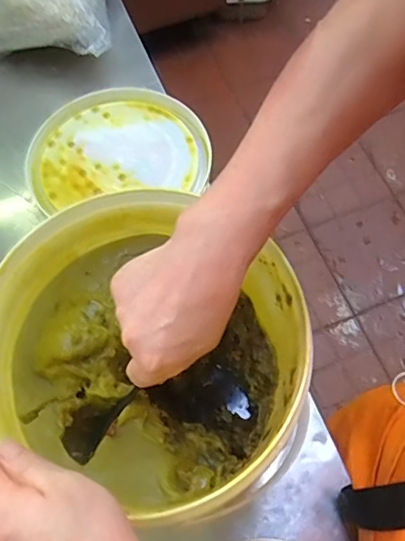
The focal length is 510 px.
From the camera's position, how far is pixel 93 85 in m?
0.851

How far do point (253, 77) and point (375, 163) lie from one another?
0.580 metres

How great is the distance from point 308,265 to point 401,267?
28.8cm

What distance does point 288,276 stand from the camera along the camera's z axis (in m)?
0.383

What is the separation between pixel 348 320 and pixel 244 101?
2.916ft

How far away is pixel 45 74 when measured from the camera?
2.721 feet

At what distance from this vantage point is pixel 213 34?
1908mm

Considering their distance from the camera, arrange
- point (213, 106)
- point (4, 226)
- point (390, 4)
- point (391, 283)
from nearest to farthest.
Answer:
point (390, 4) < point (4, 226) < point (391, 283) < point (213, 106)

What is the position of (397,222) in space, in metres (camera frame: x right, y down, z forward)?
(0.627, -0.155, 1.627)

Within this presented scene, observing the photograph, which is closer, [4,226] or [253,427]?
[253,427]

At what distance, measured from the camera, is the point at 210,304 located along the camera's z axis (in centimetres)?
31.6

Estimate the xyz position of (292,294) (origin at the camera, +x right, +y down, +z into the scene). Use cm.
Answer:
(6.8, 1.8, 38.4)

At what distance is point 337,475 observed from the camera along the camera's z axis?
1.731 ft

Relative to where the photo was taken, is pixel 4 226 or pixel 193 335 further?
pixel 4 226

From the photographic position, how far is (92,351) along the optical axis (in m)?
0.408

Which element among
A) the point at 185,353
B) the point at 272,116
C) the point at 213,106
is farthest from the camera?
the point at 213,106

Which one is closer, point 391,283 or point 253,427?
point 253,427

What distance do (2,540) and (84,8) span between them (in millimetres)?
677

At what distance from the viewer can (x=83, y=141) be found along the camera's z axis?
0.708 meters

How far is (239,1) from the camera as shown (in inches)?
76.52

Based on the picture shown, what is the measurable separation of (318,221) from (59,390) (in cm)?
127.1

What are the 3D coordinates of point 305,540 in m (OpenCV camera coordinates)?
(0.100, 0.262, 0.497)
